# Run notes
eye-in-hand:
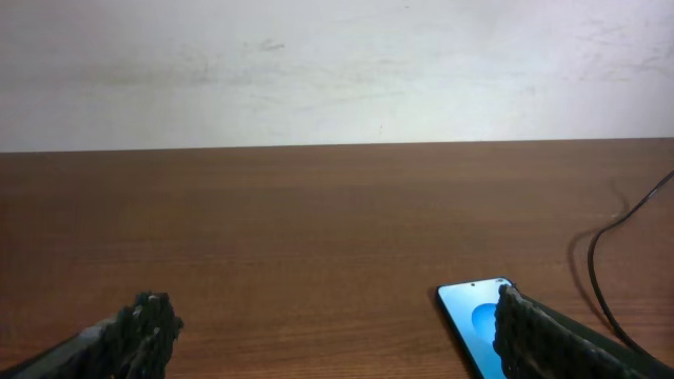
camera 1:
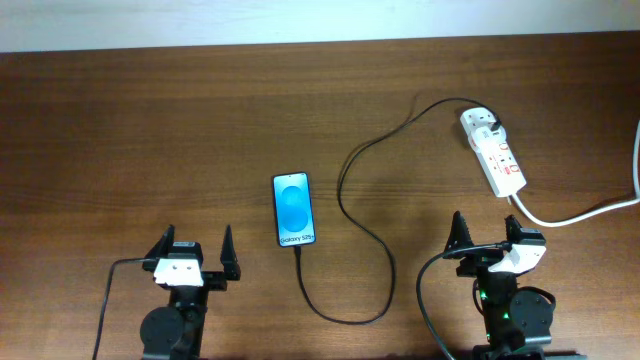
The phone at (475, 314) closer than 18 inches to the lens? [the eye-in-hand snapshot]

yes

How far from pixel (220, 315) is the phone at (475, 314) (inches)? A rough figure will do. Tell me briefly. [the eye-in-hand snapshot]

Estimated: 9 inches.

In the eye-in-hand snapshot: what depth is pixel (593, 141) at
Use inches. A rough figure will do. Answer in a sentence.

The depth is 26 inches.

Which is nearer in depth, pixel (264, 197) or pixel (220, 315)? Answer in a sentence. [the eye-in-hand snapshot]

It's pixel (220, 315).

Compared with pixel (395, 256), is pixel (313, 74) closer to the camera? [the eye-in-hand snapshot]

no

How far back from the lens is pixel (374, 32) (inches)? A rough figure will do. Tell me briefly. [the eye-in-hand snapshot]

21 inches.

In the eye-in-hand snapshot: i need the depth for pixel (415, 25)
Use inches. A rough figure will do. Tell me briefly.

Maybe 21 inches.

